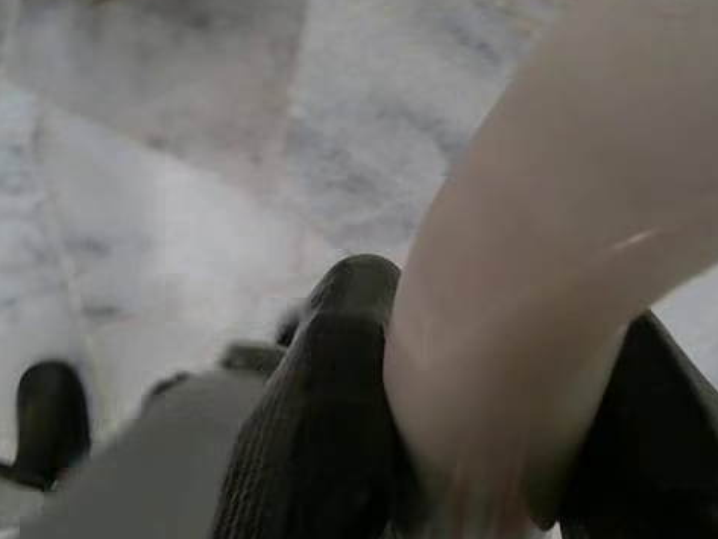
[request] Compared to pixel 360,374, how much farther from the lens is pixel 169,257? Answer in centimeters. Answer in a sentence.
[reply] The depth of pixel 169,257 minus the depth of pixel 360,374 comes out to 59 centimeters.
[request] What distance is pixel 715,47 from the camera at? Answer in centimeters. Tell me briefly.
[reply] Pixel 715,47 is at a depth of 6 centimeters.
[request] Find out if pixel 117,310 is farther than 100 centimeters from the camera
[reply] no
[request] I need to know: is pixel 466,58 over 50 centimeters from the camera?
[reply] yes
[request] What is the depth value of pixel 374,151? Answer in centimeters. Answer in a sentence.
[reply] From the viewpoint of this photo, pixel 374,151 is 66 centimeters away.
